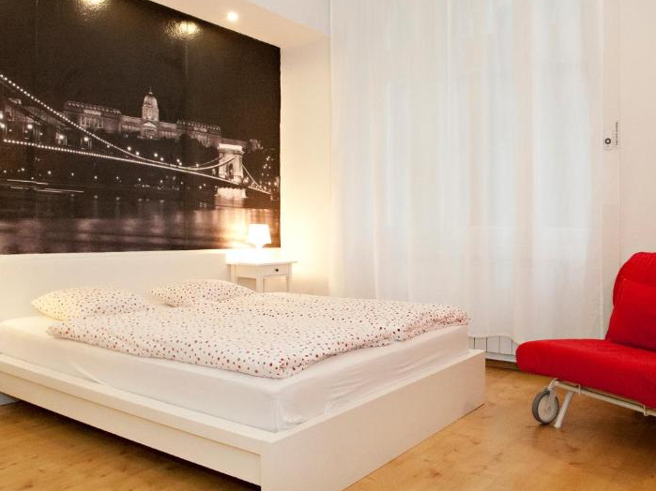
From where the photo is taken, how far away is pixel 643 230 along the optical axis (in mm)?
3509

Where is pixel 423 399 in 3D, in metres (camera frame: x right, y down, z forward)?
(0.43, 0.69, 2.67)

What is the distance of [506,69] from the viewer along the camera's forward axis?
3.97m

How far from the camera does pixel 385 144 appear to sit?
15.0 feet

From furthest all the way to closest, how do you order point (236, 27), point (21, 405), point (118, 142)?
1. point (236, 27)
2. point (118, 142)
3. point (21, 405)

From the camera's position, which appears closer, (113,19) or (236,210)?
(113,19)

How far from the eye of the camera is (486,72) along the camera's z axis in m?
4.02

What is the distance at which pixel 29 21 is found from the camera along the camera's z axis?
11.8ft

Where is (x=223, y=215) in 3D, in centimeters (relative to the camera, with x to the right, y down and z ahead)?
(-80, -23, 474)

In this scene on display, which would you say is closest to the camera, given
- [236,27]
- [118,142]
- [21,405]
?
[21,405]

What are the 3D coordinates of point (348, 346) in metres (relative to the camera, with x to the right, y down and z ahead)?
(0.08, 0.41, 2.44)

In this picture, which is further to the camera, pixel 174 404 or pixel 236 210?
pixel 236 210

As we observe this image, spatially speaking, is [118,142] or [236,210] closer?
[118,142]

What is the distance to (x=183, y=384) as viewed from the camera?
7.44 ft

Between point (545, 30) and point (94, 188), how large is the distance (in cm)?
303

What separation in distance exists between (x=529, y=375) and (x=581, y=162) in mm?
1396

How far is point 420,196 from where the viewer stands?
4.37m

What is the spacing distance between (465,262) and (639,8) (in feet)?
6.16

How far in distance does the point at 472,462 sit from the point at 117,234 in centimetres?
267

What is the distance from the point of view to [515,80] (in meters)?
3.89

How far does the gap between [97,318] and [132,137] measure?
152 centimetres

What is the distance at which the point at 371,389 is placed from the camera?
7.97ft

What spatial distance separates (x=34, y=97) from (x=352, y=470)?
2800 mm
